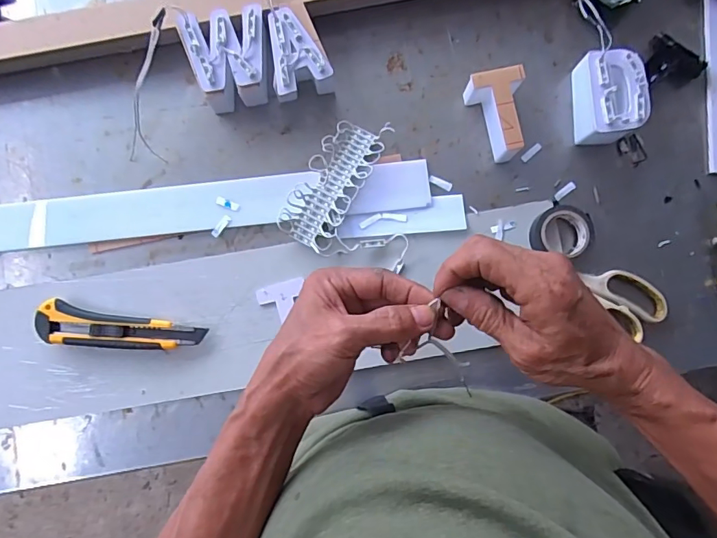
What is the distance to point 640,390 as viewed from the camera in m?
0.29

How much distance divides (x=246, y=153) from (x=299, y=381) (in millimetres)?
299

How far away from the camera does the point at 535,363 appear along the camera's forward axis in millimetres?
300

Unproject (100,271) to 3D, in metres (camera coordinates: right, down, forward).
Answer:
(-0.266, 0.002, 0.499)

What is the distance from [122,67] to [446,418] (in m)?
0.49

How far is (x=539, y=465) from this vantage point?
287 mm

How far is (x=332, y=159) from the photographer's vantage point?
1.641ft

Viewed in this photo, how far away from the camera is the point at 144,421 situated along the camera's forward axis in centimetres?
48.9

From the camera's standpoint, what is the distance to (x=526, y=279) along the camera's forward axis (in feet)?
0.94

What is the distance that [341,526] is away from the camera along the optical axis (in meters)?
0.27

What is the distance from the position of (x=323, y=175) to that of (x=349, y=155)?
36mm

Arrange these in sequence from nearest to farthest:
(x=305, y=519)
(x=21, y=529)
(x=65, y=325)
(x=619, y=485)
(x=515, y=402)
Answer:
(x=305, y=519) → (x=619, y=485) → (x=515, y=402) → (x=65, y=325) → (x=21, y=529)

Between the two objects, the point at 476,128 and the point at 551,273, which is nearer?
the point at 551,273

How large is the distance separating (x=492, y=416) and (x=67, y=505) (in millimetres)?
1280

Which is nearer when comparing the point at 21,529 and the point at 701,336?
the point at 701,336

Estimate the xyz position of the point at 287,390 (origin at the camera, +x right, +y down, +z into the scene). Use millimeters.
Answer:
(-46, 78, 311)

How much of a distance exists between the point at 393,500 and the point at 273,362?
11.0 cm

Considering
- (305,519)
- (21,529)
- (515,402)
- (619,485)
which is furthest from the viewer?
(21,529)

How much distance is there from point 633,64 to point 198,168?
453mm

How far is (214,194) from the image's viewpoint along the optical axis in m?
0.50

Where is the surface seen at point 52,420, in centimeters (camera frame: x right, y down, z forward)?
(-30.9, 15.3, 49.0)

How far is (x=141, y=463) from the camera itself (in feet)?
1.60

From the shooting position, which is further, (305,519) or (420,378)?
(420,378)
